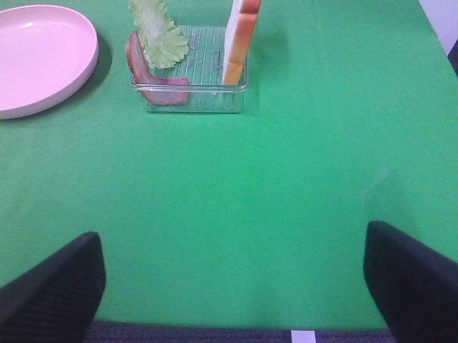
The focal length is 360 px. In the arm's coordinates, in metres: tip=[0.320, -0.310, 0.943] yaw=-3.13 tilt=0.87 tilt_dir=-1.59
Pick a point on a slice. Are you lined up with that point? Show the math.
Slice: at (240, 26)
Where the gripper would land if lowered straight down: (214, 316)
Error right in the picture ≈ 0.021 m
Error up in the picture ≈ 0.260 m
Picture right, in the arm's axes = (cos(yaw), sin(yaw)) = (cos(-3.13), sin(-3.13)) = (-1.000, -0.012)
Picture up, in the arm's axes = (-sin(yaw), cos(yaw)) = (0.012, -1.000)
Move = error right · picture right + error up · picture up = 0.021 · (-1.000, -0.012) + 0.260 · (0.012, -1.000) = (-0.018, -0.260) m
New position = tip + move = (0.320, -0.310) + (-0.018, -0.260) = (0.302, -0.570) m
Distance to move = √((-0.018)² + (-0.260)²) = 0.261 m
Lined up (within 0.02 m)? 0.261 ≥ 0.02, so no
